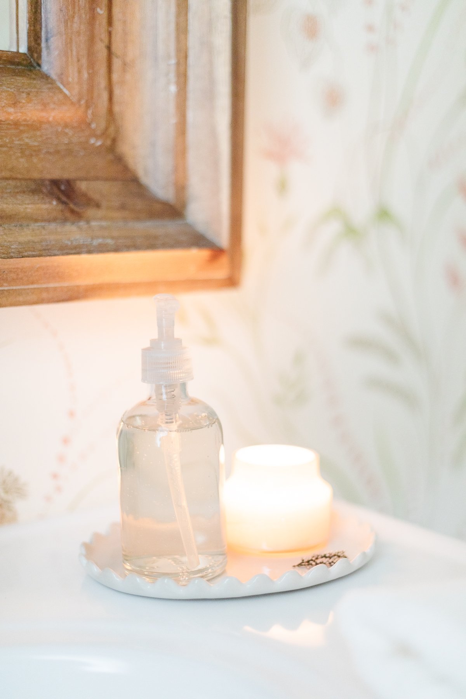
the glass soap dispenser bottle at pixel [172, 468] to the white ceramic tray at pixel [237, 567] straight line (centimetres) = 9.3
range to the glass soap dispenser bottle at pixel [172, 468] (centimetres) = 74.5
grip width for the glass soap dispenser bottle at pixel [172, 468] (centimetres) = 7.2
